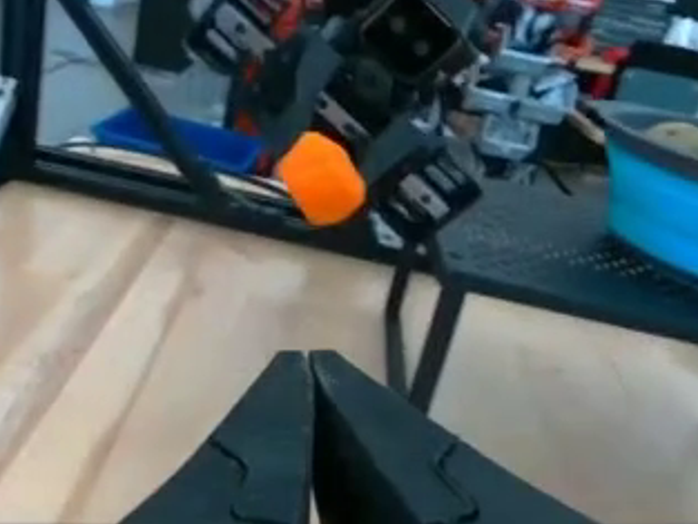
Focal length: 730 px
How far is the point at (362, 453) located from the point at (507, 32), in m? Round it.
2.34 meters

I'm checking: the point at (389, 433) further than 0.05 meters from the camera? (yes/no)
yes

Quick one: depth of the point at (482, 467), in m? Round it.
0.07 meters

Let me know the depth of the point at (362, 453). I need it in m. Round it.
0.07 meters

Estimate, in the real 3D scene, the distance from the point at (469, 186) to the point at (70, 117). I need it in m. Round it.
3.15 meters

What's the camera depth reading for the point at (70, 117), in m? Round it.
3.18 meters

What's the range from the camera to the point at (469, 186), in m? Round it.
0.42 meters

